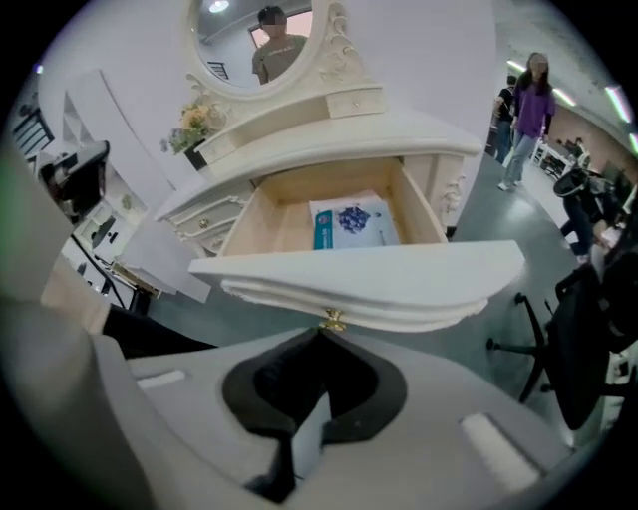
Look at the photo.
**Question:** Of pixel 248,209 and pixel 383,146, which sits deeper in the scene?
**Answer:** pixel 248,209

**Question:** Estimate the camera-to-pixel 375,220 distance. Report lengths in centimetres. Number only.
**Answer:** 29.1

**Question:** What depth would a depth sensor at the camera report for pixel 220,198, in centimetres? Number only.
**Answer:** 35.3

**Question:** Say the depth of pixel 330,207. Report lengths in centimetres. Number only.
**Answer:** 33.8

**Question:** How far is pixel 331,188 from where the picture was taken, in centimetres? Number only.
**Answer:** 35.2

